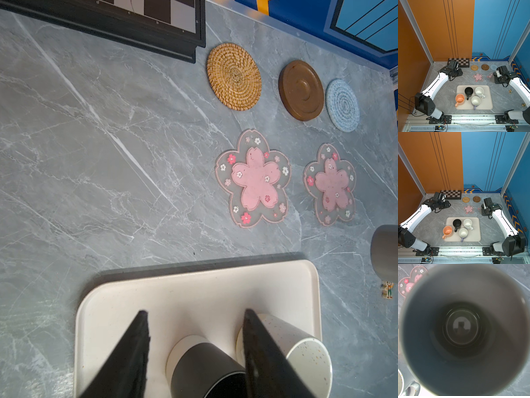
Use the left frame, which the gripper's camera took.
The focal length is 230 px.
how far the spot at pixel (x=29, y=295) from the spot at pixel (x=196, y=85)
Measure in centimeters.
Somewhere around 33 cm.
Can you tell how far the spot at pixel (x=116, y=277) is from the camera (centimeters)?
Somewhere near 28 cm.
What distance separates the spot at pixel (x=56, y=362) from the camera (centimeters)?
It's 25 cm away.
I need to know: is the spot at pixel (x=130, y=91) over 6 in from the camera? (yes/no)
yes
